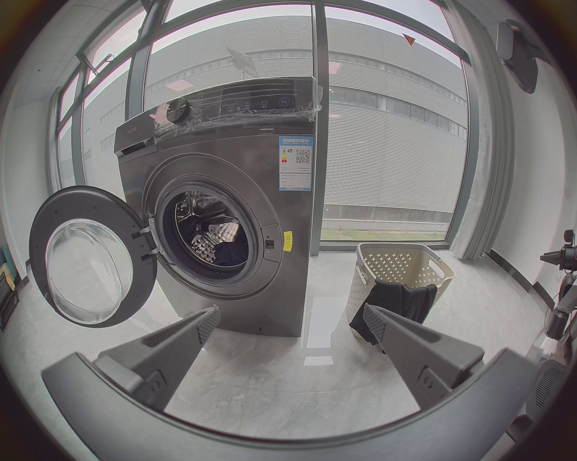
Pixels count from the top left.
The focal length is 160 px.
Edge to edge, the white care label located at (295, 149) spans 6.5 cm.
